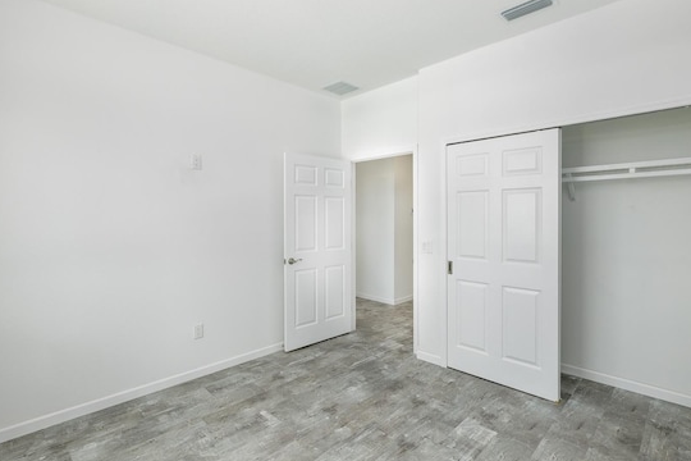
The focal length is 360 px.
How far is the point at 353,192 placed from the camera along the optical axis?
4.53 m

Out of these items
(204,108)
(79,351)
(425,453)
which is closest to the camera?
(425,453)

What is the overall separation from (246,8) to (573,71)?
2.48m

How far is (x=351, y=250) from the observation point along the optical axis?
4501 millimetres

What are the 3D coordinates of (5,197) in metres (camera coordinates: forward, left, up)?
(2.42, 2.26, 0.22)

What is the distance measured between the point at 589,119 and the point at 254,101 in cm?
302

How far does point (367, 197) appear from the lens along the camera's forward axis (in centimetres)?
626

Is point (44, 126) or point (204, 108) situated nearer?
point (44, 126)

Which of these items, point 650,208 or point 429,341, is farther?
point 429,341

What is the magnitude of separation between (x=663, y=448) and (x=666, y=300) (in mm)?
1112

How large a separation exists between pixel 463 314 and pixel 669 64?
238 cm

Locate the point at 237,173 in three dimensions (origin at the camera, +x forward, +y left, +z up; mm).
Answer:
(3609, 1083, 576)

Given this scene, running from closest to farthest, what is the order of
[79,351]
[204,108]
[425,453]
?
1. [425,453]
2. [79,351]
3. [204,108]

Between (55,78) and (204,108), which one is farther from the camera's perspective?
(204,108)

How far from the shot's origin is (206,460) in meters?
2.24

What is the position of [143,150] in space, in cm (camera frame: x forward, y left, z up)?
(300, 168, 67)

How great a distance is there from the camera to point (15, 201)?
8.05ft

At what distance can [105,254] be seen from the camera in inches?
111

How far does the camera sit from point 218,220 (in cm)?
348

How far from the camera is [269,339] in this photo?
391cm

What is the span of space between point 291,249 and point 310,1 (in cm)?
234

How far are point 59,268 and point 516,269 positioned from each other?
351cm

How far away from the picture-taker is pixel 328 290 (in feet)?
14.1
